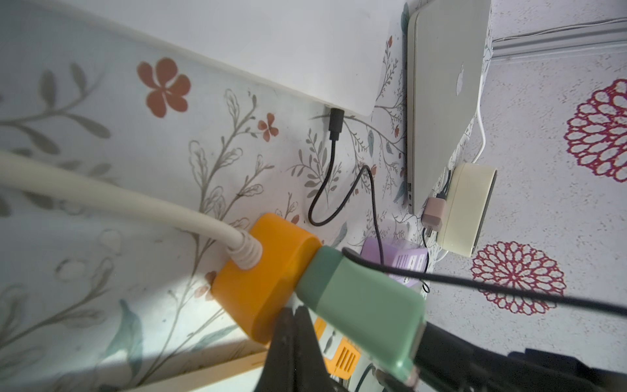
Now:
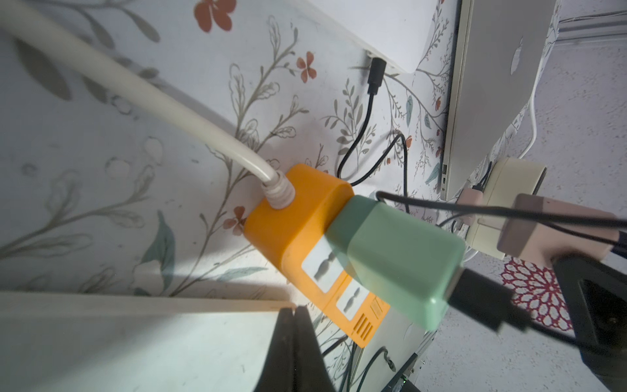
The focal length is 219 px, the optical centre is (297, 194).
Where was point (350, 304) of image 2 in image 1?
[330, 344]
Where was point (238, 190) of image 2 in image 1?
[208, 256]
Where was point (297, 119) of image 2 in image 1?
[264, 176]
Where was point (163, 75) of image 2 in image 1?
[116, 167]
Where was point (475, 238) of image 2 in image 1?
[444, 239]
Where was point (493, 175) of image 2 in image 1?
[453, 181]
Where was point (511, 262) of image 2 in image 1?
[478, 256]
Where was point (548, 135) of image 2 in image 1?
[495, 139]
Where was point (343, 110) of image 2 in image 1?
[308, 157]
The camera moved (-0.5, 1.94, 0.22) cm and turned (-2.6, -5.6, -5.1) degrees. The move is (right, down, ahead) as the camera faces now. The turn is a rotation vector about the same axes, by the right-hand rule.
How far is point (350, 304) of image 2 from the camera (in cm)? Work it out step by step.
In image 1: (330, 344)
Lens distortion: small, but non-square pixels can throw off triangulation
Depth ≈ 12.9 cm
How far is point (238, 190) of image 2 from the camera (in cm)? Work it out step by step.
In image 1: (208, 256)
Lens distortion: small
With the camera's turn undone = (208, 256) rotated by (2.6, 5.6, 5.1) degrees = (228, 237)
Shift in y = 237 - 190 = 47 px
Pixels from centre = 237 - 194 = 43 px
Depth = (focal length · move down - pixels from centre · move ahead) / shift = (219 · 1.94 - 43 · 0.22) / 47 = (424.86 - 9.46) / 47 = 415.4 / 47 = 8.8 cm
